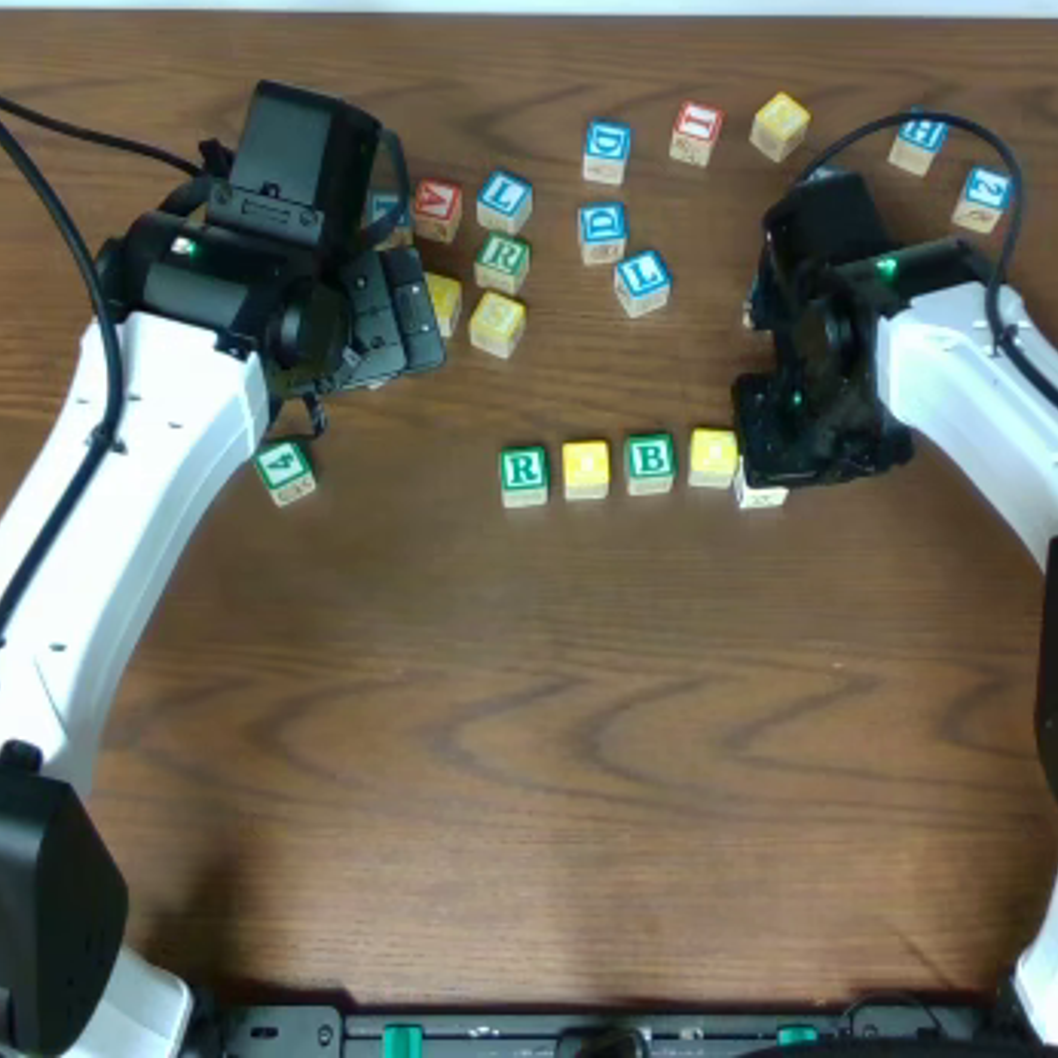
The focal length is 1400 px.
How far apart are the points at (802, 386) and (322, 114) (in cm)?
32.8
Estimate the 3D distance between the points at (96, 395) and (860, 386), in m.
0.368
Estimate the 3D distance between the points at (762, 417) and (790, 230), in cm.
12.0
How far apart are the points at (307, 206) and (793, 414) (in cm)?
33.8
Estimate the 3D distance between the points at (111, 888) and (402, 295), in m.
0.364
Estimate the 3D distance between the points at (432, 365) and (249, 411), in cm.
22.0
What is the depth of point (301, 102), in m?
0.586
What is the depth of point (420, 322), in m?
0.736
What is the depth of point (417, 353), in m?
0.737
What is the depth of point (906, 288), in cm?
64.9
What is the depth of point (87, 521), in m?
0.467
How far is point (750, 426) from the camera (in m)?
0.830
